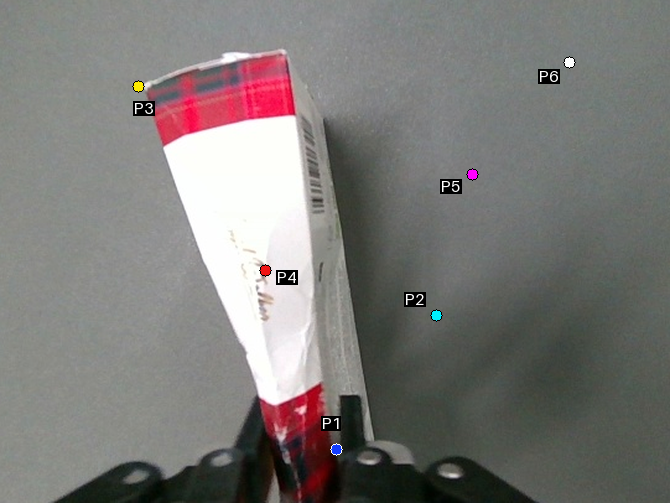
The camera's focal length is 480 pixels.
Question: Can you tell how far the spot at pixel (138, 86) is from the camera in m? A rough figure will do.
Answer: 0.24 metres.

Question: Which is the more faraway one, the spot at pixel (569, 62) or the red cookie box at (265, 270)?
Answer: The spot at pixel (569, 62).

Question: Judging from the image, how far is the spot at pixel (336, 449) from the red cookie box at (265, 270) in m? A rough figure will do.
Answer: 0.05 metres.

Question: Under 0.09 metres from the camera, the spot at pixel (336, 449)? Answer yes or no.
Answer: No.

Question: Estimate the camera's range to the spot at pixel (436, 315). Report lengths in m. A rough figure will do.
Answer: 0.23 metres.

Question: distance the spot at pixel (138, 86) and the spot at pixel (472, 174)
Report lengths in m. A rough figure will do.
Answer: 0.17 metres.

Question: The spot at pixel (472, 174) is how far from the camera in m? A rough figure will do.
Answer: 0.23 metres.

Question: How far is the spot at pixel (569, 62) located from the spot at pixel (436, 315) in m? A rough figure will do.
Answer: 0.13 metres.

